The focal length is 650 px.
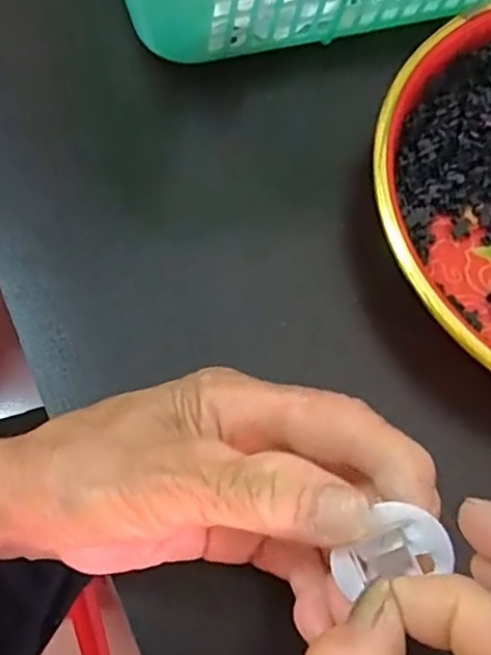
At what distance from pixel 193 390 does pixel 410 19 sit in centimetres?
23.5

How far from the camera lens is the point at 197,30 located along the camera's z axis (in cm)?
29.7

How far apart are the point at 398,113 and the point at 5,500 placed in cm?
23.0

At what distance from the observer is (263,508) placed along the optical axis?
0.580 ft

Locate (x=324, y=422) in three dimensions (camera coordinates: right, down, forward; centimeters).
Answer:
(2.3, 2.9, 19.8)

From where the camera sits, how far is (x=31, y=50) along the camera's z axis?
1.231ft

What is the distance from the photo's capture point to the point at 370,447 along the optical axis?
0.195m

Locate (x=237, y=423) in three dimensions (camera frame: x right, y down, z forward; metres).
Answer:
(-0.003, 0.031, 0.204)

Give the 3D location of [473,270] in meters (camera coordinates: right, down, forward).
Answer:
(0.097, -0.024, 0.297)

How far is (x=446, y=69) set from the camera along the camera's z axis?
0.318 metres

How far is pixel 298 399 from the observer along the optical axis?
0.201 meters

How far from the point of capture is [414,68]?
30.7cm

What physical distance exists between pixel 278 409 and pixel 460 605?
72 mm

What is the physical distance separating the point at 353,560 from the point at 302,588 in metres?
0.026

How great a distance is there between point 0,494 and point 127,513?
0.151ft

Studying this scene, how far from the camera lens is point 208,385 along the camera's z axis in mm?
208

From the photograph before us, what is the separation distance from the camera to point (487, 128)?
0.304 metres

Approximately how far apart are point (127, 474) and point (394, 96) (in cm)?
20.9
